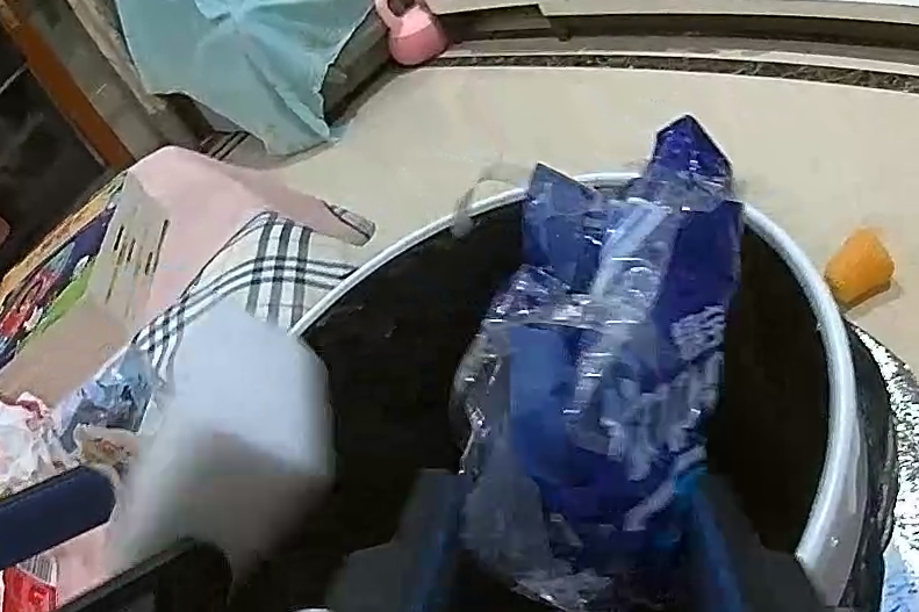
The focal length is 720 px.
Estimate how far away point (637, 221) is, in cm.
13.5
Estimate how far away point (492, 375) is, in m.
0.120
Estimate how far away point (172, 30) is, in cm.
186.4
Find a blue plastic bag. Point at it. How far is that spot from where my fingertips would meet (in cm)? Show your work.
Where the fingertips would meet: at (568, 503), depth ≈ 12.9 cm
Blue plastic bag: at (589, 381), depth ≈ 11.1 cm
Forward = object depth − fingertip depth = 11.1 − 12.9 = -1.8 cm
Right of the fingertips ≈ 0.3 cm
Down from the fingertips ≈ -2.5 cm
Distance = √(forward² + right² + down²) = √((-1.8)² + 0.3² + (-2.5)²) = 3.1 cm
